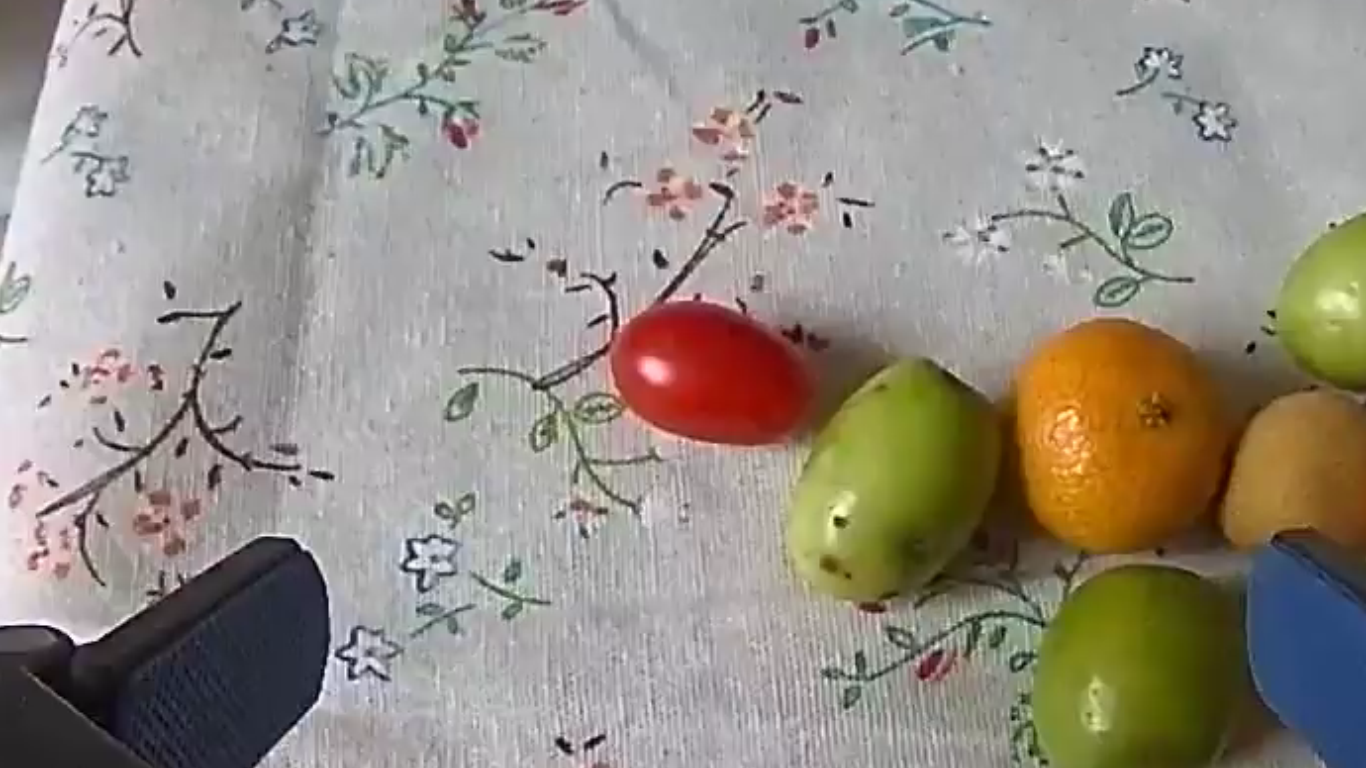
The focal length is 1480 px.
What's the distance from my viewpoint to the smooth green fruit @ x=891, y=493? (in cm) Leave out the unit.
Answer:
20.1
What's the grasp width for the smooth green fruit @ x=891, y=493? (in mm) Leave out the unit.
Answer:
26
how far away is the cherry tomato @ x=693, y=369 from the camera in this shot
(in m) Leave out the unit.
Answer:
0.218
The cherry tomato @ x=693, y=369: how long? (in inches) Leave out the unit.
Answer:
1.2
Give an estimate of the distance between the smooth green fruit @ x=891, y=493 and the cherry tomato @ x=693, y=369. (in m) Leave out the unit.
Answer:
0.037
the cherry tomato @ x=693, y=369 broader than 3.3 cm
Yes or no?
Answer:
no
